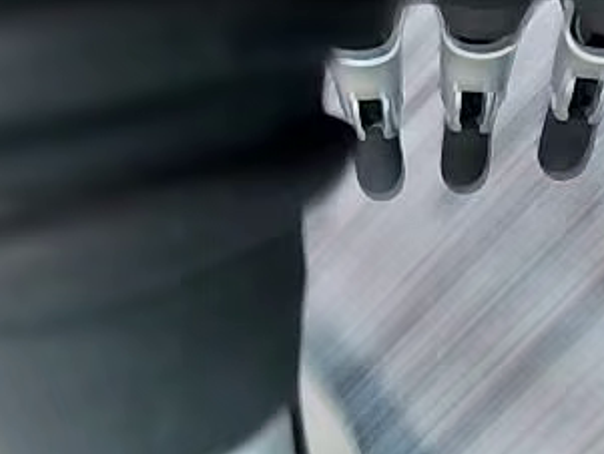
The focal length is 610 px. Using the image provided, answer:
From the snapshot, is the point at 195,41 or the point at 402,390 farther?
the point at 402,390

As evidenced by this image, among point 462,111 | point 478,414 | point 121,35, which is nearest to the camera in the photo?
point 121,35

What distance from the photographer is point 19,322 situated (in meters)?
0.057

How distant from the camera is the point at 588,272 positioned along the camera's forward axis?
0.532 m

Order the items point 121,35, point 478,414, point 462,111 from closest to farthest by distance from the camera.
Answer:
point 121,35 < point 462,111 < point 478,414

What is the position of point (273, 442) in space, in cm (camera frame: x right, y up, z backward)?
(-0.3, -2.8, -8.1)

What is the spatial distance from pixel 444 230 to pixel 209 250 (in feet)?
1.943

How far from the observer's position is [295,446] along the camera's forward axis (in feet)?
0.295

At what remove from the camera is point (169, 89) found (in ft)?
0.165

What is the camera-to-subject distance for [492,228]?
0.596 meters

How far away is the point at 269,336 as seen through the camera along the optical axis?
66 millimetres

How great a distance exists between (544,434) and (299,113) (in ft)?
1.866

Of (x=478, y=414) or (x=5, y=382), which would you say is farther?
(x=478, y=414)

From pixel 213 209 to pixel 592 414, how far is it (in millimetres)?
560

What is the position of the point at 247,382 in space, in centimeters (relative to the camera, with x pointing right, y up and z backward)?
(-0.6, -1.7, -6.8)

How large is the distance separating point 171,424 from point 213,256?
0.92 inches

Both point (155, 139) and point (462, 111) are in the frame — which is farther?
point (462, 111)

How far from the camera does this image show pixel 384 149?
0.156 metres

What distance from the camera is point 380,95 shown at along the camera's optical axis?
0.456ft

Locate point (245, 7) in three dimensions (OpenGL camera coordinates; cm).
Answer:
(-0.4, 1.7, -4.9)

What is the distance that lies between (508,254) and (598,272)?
0.296 ft

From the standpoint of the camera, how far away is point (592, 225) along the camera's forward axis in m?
0.536

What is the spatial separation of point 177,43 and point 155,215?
0.014m
